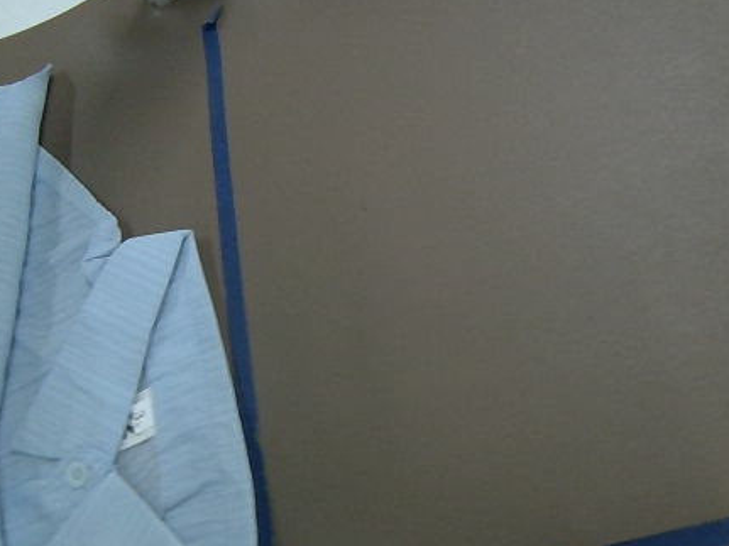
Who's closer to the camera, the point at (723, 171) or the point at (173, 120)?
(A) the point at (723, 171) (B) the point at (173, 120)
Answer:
A
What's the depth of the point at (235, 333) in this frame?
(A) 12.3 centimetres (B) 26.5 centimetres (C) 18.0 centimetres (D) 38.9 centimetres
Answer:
D
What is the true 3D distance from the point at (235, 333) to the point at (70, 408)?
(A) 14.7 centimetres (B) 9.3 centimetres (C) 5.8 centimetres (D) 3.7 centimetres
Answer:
B
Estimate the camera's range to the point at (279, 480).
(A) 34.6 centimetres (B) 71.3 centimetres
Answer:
A
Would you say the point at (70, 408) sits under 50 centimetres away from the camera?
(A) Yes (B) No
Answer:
A
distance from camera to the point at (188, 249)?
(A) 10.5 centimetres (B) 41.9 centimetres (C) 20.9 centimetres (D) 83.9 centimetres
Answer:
B
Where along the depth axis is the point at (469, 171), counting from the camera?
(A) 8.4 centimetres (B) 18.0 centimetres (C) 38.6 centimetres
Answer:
C
